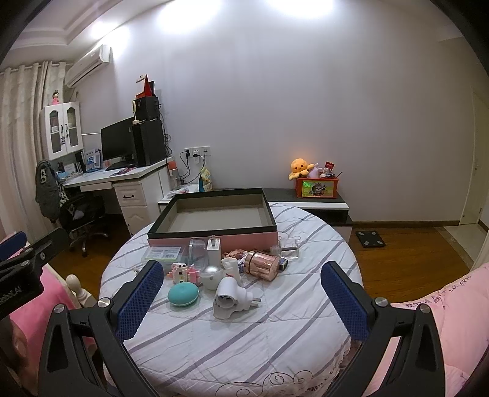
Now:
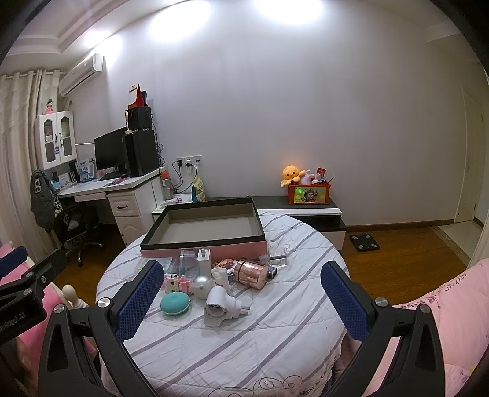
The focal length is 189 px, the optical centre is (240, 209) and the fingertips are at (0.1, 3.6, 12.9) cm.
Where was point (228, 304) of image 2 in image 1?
[239, 296]
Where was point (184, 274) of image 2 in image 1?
[193, 263]
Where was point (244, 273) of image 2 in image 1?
[255, 264]
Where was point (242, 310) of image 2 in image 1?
[253, 302]
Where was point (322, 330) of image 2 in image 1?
[333, 324]
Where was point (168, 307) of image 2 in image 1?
[176, 298]
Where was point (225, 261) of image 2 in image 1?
[235, 251]
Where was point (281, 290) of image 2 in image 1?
[293, 282]
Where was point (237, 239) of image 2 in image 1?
[248, 229]
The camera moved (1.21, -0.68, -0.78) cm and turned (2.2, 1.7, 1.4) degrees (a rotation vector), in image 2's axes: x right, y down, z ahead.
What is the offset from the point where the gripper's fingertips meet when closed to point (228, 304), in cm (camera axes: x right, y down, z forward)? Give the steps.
In image 1: (239, 296)
Lens distortion: small
Without the rotation = (239, 296) rotated by (-2.2, -1.7, -1.4) degrees = (236, 305)
Shift in x = 236 - 228 = 8 px, too small to triangulate
Depth by eye: about 25.1 cm
Right of the camera: about -1.8 cm
Down from the camera: about 13.9 cm
Offset = (right, down, depth) - fingertips = (-1.8, 13.9, 25.1) - (0.1, 3.6, 12.9) = (-1.9, 10.3, 12.2) cm
Is that point where the fingertips would close? no
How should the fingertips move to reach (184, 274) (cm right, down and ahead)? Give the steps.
In image 1: (193, 263)
Lens distortion: small
Without the rotation = (193, 263) rotated by (-2.2, -1.7, -1.4) degrees = (188, 273)
Shift in x = 188 - 184 = 4 px, too small to triangulate
Depth by eye: about 32.0 cm
Right of the camera: about -10.2 cm
Down from the camera: about 11.7 cm
Offset = (right, down, depth) - fingertips = (-10.2, 11.7, 32.0) - (0.1, 3.6, 12.9) = (-10.3, 8.1, 19.1) cm
Is that point where the fingertips would close? no
